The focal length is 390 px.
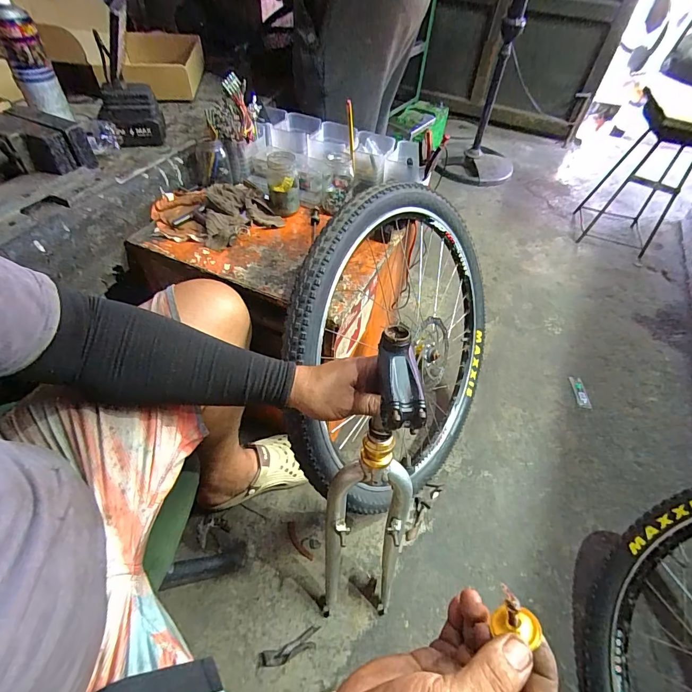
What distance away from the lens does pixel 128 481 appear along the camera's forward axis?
44.5cm

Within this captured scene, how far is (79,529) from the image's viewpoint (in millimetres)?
347

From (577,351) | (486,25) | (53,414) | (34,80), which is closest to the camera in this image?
(53,414)

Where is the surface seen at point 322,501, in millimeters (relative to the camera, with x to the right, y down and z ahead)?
(-53, 359, 895)

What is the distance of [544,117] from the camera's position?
7.118ft

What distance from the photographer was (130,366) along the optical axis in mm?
428

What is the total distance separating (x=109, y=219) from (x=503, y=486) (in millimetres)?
1014

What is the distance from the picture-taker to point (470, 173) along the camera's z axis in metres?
1.96

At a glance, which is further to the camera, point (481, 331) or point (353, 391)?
point (481, 331)

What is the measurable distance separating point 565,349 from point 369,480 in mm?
987

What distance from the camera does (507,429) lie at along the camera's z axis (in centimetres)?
104.2

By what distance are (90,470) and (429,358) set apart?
22.48 inches

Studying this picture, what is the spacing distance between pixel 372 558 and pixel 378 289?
56.9cm

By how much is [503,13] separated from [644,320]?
139.6 cm

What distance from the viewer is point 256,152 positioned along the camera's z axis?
0.83m

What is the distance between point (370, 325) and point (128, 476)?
1.853 feet

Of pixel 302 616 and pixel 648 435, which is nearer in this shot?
pixel 302 616

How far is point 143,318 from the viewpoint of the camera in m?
0.44

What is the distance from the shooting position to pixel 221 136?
2.487ft

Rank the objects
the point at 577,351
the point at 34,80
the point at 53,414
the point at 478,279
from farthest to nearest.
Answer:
the point at 577,351 → the point at 478,279 → the point at 34,80 → the point at 53,414

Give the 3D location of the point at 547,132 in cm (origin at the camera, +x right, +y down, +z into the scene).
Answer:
(116.3, -123.1, 224.4)

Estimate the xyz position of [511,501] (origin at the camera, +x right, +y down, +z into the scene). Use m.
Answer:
(0.393, 0.370, 0.923)

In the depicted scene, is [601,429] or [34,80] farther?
[601,429]
